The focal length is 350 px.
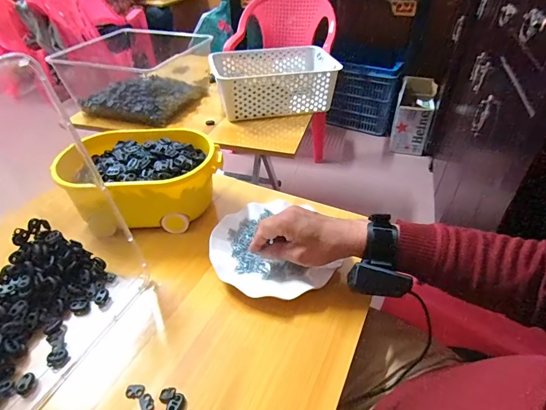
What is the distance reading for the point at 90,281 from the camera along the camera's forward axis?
1.500 ft

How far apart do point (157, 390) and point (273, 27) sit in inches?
63.98

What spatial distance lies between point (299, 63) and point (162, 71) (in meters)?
0.456

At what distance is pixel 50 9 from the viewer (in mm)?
1827

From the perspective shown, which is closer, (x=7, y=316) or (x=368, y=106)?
(x=7, y=316)

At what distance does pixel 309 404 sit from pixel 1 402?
1.038 feet

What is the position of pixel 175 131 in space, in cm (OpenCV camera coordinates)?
(-16.7, -12.6, 59.3)

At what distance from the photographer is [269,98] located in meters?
0.836

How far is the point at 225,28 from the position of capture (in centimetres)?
171.0

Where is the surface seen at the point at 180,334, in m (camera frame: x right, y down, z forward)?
(-0.111, 0.155, 0.414)

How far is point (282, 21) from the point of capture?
63.13 inches

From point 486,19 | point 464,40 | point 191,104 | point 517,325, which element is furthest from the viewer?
point 464,40

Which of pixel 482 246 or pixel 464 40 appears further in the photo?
pixel 464 40

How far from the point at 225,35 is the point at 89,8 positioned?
737 mm

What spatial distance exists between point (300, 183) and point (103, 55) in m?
1.396

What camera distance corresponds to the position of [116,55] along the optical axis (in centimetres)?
200.4

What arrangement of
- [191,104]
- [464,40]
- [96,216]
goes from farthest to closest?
[464,40] → [191,104] → [96,216]

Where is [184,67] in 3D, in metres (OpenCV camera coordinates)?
(-0.288, -0.448, 1.124)

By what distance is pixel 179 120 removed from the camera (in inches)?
34.48

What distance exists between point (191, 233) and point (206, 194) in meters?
0.066

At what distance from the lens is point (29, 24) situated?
1.975 meters

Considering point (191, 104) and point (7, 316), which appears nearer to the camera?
point (7, 316)

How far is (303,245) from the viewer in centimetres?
41.3
